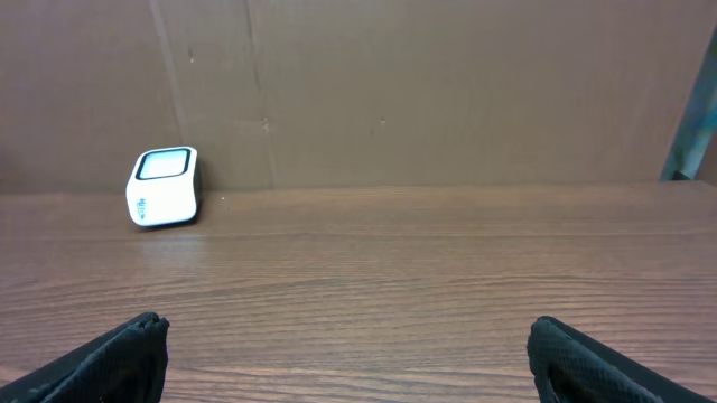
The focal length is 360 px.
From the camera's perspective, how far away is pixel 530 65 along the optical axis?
54.8cm

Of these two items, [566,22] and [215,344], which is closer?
[215,344]

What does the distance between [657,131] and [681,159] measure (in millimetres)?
75

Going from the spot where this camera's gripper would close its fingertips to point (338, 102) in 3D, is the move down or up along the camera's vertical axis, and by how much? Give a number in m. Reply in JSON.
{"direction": "up", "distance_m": 0.192}

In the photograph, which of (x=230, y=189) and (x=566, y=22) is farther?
(x=230, y=189)

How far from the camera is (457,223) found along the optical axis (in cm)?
51.4

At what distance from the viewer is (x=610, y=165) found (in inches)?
24.11

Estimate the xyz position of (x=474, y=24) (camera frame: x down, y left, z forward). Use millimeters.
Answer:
(-257, -174, 526)

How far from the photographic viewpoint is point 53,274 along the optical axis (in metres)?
0.44

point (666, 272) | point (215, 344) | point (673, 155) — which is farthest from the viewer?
point (673, 155)

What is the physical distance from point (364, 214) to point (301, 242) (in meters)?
0.11

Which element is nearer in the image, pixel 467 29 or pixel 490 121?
pixel 467 29

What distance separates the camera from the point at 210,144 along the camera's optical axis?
62.4 cm

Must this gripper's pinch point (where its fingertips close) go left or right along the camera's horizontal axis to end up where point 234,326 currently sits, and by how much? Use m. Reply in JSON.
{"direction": "left", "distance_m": 0.116}

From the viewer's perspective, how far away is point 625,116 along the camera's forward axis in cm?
57.7

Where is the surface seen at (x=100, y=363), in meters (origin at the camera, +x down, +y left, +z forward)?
(0.031, 0.048, 0.068)

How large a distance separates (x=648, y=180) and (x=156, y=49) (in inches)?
33.14

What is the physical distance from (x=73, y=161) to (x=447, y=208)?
0.66m

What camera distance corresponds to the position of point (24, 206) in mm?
628

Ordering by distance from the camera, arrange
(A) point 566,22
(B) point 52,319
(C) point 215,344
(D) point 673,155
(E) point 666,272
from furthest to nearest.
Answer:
(D) point 673,155 → (A) point 566,22 → (E) point 666,272 → (B) point 52,319 → (C) point 215,344

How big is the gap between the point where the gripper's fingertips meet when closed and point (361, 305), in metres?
0.28

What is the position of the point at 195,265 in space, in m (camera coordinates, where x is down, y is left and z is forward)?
(0.081, 0.196, 0.444)

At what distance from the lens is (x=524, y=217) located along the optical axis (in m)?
0.52

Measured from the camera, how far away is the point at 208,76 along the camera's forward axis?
57.4 cm

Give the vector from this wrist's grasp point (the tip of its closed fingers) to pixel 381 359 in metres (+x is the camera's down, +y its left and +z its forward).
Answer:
(0.101, -0.022, 0.213)

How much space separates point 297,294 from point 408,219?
21.0cm

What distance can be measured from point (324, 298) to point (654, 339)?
303mm
